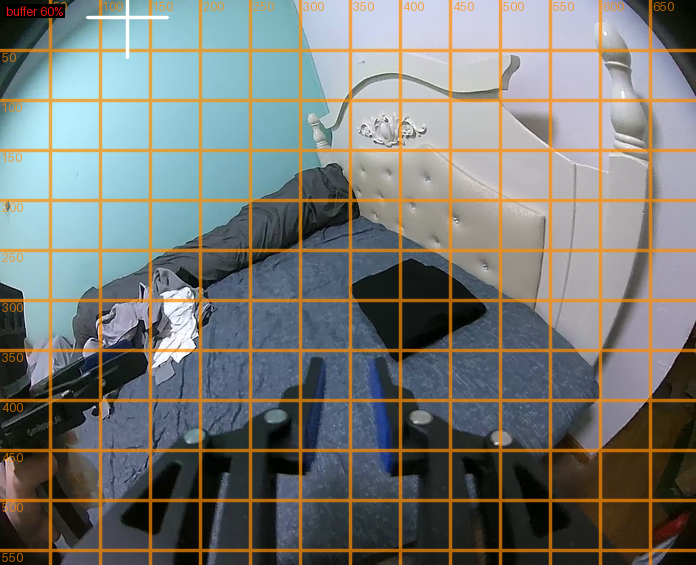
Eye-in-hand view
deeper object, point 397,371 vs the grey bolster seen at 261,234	grey bolster seen at 261,234
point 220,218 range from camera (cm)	132
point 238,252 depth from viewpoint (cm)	115
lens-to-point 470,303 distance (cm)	52
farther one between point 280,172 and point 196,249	point 280,172
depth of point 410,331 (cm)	52
